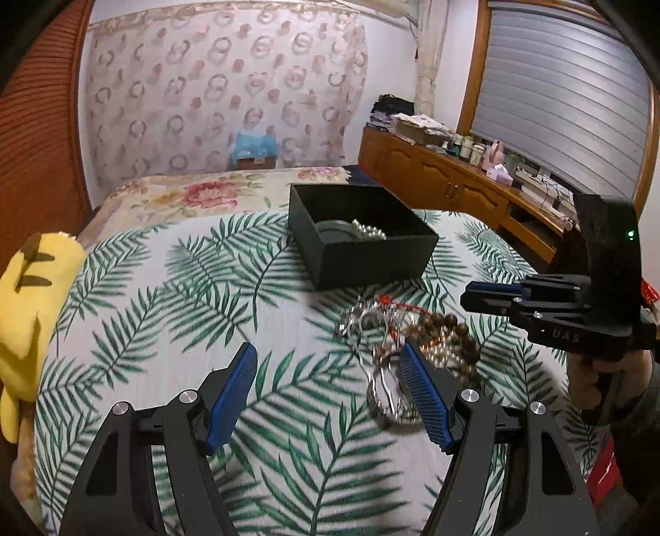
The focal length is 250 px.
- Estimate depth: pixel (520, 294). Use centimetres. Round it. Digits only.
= 16
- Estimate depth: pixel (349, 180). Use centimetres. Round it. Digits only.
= 133
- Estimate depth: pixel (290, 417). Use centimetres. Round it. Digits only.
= 15
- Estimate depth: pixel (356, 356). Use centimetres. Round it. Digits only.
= 19
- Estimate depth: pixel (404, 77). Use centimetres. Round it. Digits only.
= 172
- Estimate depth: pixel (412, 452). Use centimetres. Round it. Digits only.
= 14
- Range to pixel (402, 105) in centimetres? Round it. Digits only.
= 173
